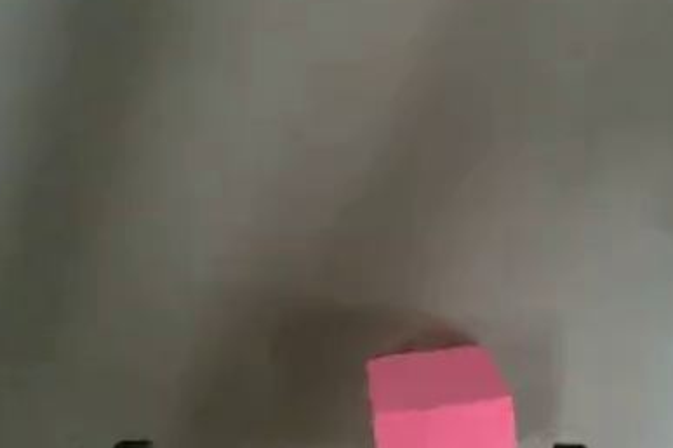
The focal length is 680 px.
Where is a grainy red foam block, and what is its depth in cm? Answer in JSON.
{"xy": [446, 429], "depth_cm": 27.9}
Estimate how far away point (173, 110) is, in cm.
30.6
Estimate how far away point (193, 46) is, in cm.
30.1
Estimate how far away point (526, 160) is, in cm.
32.7
